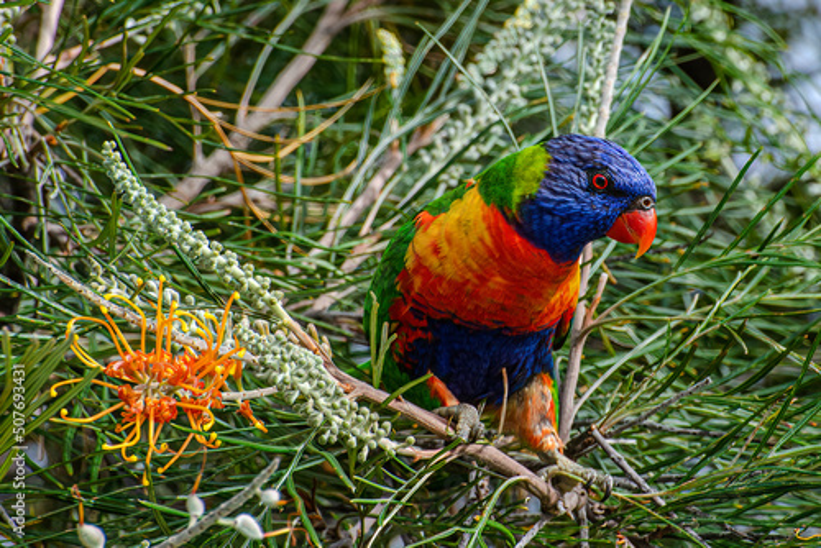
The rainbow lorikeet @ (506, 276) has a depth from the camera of 40 cm.
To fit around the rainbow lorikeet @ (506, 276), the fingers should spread 8 cm.
